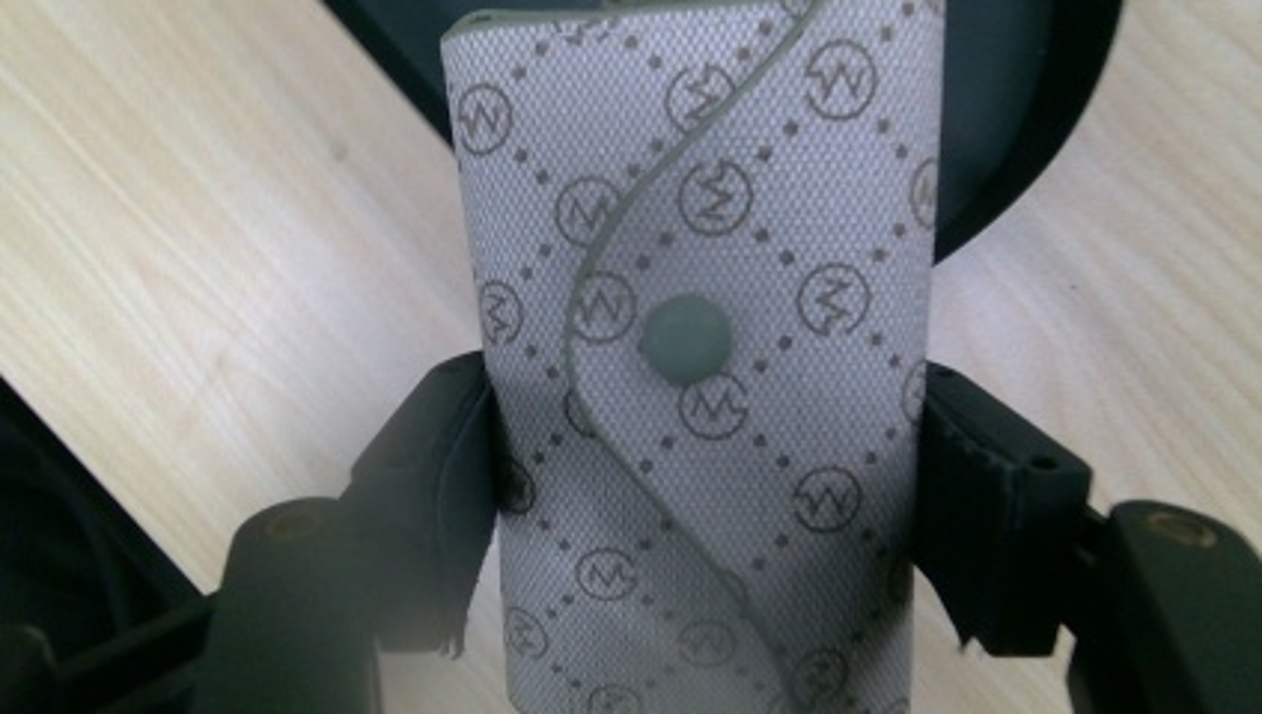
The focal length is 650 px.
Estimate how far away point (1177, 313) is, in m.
0.17
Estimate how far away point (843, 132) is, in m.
0.07
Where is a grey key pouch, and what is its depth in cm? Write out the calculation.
Pixel: (700, 358)
Opposite edges: (486, 357), (924, 357)
Size in the image = 924 - 486 = 438 px
Physical size ≈ 5.2 cm
Depth = focal length * physical size / size in the image = 650 * 5.2 / 438 = 7.7 cm
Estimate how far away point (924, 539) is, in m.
0.08
